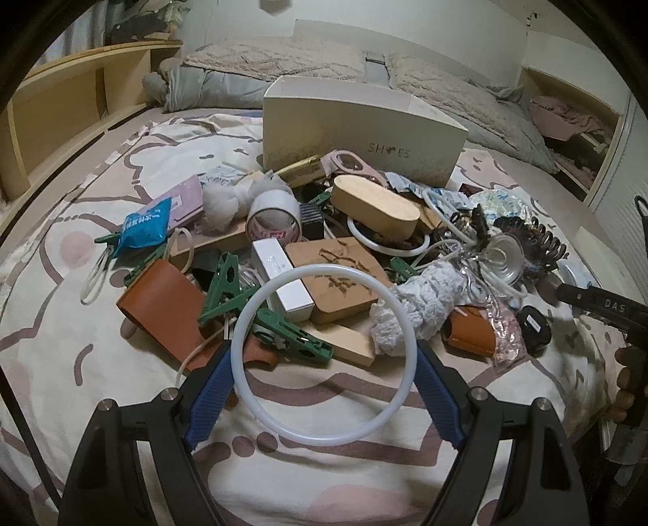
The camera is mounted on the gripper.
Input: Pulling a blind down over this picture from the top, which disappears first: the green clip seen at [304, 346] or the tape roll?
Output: the tape roll
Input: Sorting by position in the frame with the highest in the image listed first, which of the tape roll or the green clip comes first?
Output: the tape roll
